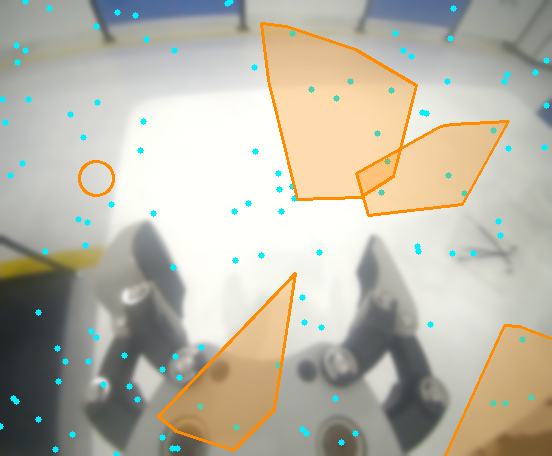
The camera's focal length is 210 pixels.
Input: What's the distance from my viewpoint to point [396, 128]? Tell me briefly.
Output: Point [396, 128] has a depth from the camera of 382 millimetres.
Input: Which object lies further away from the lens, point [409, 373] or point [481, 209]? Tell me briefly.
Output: From the camera's viewpoint, the farther of point [409, 373] and point [481, 209] is point [481, 209].
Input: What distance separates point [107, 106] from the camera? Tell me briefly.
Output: Looking through the camera, point [107, 106] is about 1451 millimetres away.
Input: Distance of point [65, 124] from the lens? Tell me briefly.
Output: Measured from the camera, point [65, 124] is 1336 millimetres away.
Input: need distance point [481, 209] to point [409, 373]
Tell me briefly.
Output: The vector from point [481, 209] to point [409, 373] has a length of 380 millimetres.
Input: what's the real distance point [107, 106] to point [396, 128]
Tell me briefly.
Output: The actual distance between point [107, 106] and point [396, 128] is close to 1924 millimetres.
